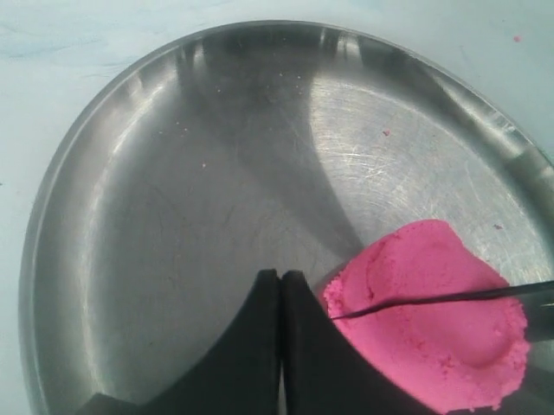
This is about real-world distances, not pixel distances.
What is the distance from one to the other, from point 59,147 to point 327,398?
0.15 metres

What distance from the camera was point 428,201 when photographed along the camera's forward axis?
20.3 centimetres

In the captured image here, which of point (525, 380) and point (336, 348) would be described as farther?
point (525, 380)

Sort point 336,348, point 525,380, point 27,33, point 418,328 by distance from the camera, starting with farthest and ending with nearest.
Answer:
point 27,33, point 525,380, point 418,328, point 336,348

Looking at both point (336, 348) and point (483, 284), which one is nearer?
point (336, 348)

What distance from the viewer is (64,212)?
149 mm

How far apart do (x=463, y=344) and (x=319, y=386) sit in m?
0.09

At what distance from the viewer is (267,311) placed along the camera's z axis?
91 mm

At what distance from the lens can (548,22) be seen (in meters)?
0.36

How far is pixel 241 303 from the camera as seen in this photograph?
0.15 m

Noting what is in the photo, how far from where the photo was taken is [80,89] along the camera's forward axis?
18.4 centimetres

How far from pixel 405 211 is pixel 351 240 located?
0.04 meters

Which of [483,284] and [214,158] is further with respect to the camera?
[214,158]

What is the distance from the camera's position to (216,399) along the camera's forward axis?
62 mm

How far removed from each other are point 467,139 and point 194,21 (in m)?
0.16

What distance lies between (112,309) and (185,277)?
0.03 m

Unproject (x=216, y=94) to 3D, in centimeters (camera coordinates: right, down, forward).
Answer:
(-2.7, -4.3, 19.4)

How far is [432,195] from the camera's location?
20.6 centimetres

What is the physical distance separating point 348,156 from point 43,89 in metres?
0.14

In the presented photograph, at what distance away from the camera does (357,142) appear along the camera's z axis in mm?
209

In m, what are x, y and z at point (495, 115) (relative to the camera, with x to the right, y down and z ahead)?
(0.122, -0.040, 0.239)

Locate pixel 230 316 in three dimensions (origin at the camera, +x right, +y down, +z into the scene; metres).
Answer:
(-0.016, 0.045, 0.149)

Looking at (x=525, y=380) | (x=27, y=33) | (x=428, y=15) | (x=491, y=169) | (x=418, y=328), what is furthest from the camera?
(x=428, y=15)
